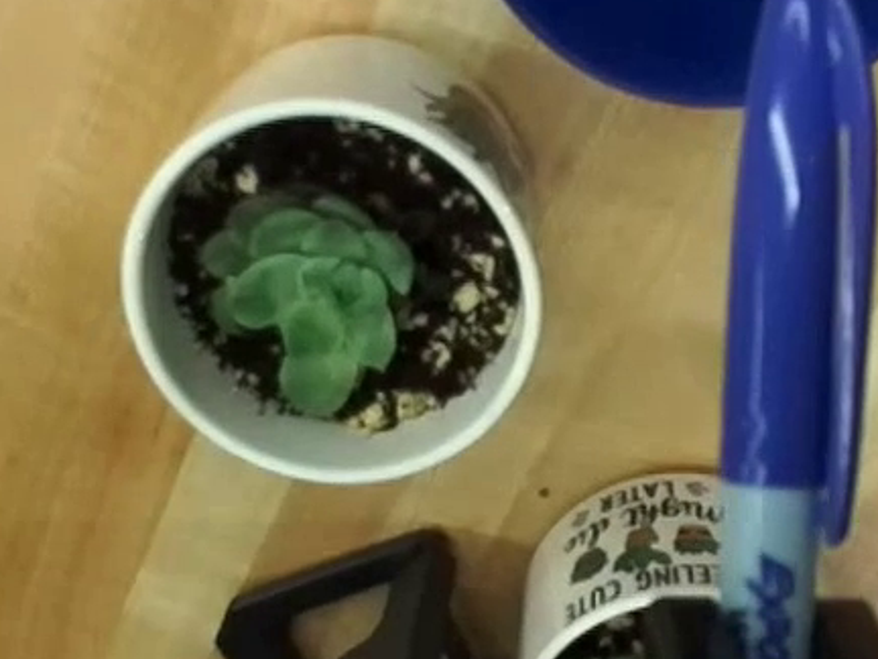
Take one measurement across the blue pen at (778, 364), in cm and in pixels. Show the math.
Physical size ≈ 1.3 cm
Endpoints: (726, 361), (862, 371)
Apparent size = sqrt((862 - 726)^2 + (371 - 361)^2) = 136 px
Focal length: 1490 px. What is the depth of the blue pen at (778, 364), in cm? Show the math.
Depth = focal length * physical size / apparent size = 1490 * 1.3 / 136 = 14.2 cm
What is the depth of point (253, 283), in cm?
28.7
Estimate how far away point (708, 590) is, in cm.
31.9
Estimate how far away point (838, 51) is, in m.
0.144
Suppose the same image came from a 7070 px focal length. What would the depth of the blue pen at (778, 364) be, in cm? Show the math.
Depth = focal length * physical size / apparent size = 7070 * 1.3 / 136 = 67.6 cm
